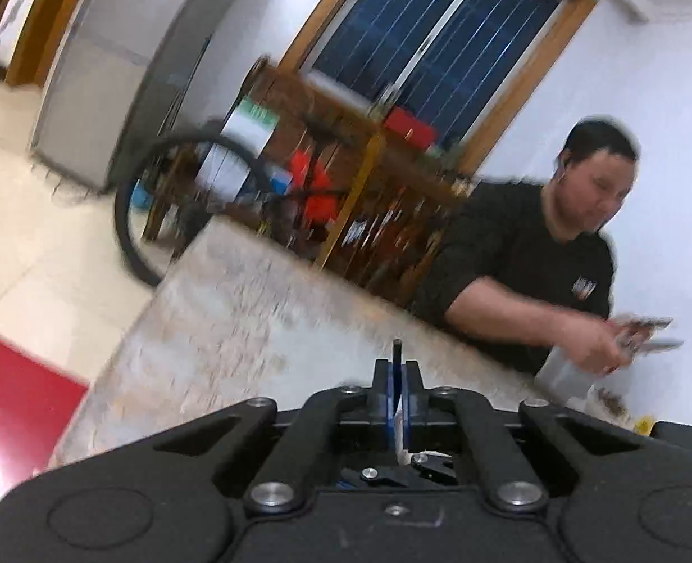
- What margin of depth does point (395, 329) have over point (324, 343)?
(A) 29.4 centimetres
(B) 13.5 centimetres
- B
- Does the camera see point (387, 194) at a greater distance than point (202, 517)?
(A) Yes
(B) No
- A
- How far would I have to move to get from point (463, 139) to point (395, 329) in a straight line?
(A) 273.9 centimetres
(B) 184.3 centimetres
(C) 124.0 centimetres
- B
- What is the depth value of point (140, 281)?
(A) 208.3 centimetres
(B) 144.5 centimetres
- B
- which one closer to camera, point (638, 500) or point (463, 139)?
(A) point (638, 500)
(B) point (463, 139)
- A
